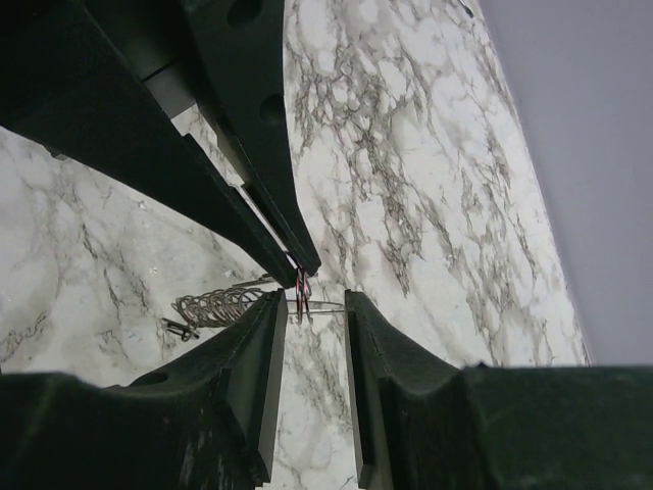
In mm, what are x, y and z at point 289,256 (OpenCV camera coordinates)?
(-16, 3, 157)

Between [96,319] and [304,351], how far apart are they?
18.6 centimetres

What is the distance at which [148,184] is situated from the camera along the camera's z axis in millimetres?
96

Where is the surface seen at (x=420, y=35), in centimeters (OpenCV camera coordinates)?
(13.5, -31.4, 58.7)

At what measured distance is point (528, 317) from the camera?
22.42 inches

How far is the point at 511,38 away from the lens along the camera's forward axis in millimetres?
662

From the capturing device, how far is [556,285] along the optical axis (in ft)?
2.029

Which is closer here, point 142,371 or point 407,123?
point 142,371

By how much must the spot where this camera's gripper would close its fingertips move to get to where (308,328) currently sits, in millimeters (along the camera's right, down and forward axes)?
(-15, 61, 254)

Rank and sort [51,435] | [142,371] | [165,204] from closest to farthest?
[51,435] → [165,204] → [142,371]

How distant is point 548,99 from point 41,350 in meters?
0.725

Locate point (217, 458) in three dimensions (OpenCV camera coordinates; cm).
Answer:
(-1.8, 3.4, 6.5)

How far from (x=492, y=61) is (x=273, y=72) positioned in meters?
0.692

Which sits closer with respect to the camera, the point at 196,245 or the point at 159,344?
the point at 159,344

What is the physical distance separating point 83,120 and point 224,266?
31.2cm

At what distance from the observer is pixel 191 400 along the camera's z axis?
5.3 centimetres

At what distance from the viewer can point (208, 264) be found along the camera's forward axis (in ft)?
1.210

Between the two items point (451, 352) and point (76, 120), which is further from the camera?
point (451, 352)

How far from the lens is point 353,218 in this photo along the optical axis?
1.502 feet

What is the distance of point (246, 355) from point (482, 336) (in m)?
0.490

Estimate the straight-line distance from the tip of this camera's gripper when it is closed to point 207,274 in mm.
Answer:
242

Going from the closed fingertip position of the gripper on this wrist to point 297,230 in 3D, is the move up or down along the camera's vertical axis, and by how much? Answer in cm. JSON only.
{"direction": "up", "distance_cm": 2.6}

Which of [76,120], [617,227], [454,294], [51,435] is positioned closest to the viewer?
[51,435]

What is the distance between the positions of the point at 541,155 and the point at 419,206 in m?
0.290

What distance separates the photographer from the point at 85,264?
0.321 metres

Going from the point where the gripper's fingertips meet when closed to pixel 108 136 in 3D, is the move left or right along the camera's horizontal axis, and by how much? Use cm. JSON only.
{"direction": "left", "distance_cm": 3.8}

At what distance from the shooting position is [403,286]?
0.472m
